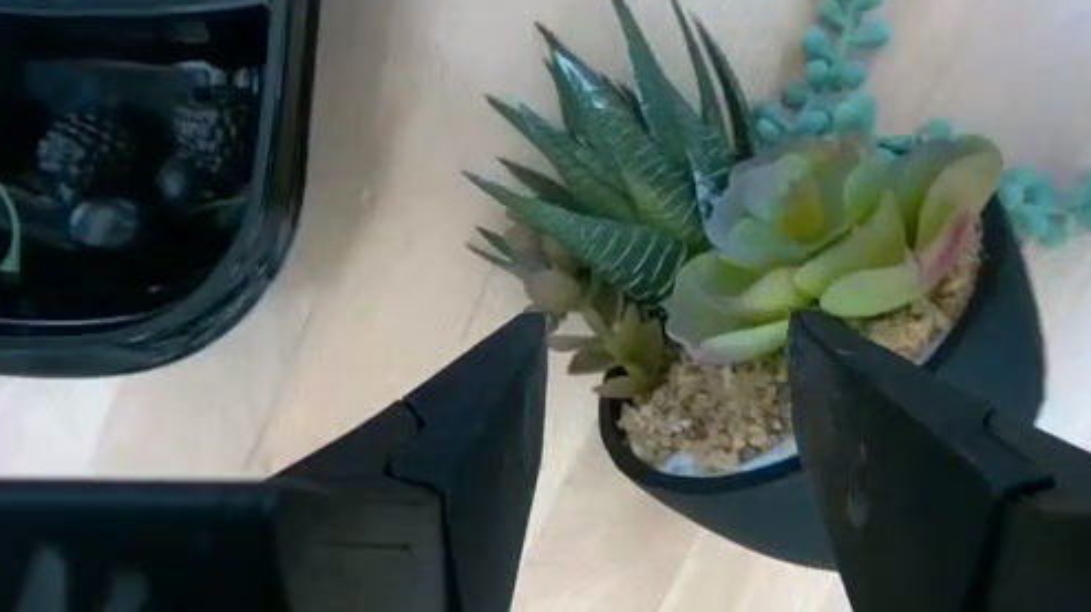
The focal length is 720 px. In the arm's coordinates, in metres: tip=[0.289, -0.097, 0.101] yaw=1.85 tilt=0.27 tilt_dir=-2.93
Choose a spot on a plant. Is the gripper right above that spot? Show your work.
Plant: at (756, 268)
Where the gripper would land: (620, 279)
Gap right in the image ≈ 0.024 m
Gap up in the image ≈ 0.008 m
Image right, in the arm's axes = (cos(yaw), sin(yaw)) = (cos(1.85), sin(1.85)) = (-0.276, 0.961)
Image up, in the arm's axes = (-sin(yaw), cos(yaw)) = (-0.961, -0.276)
Move = gap right × image right + gap up × image up = 0.024 × (-0.276, 0.961) + 0.008 × (-0.961, -0.276) = (-0.014, 0.021) m
Goal = tip + move = (0.289, -0.097) + (-0.014, 0.021) = (0.275, -0.076) m
Distance to move = √((-0.014)² + 0.021²) = 0.025 m
Lined up (within 0.02 m)? 0.025 ≥ 0.02, so no
